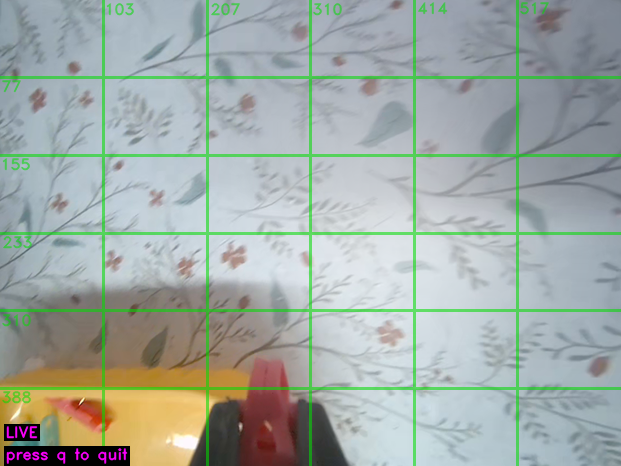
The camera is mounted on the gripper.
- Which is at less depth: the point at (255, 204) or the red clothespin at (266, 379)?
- The red clothespin at (266, 379)
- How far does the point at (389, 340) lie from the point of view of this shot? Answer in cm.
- Roughly 22.8 cm
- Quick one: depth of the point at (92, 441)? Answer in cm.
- Roughly 25.5 cm
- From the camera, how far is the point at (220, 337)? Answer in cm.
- Roughly 24.3 cm
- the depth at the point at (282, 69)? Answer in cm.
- Roughly 23.6 cm
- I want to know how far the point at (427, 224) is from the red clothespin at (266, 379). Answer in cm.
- Roughly 15.1 cm
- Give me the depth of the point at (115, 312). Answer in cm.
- Roughly 25.5 cm
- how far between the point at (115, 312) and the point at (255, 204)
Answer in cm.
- Roughly 12.8 cm
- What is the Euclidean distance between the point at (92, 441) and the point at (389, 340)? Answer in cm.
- Roughly 22.0 cm
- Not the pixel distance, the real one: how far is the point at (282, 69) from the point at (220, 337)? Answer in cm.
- Roughly 16.9 cm
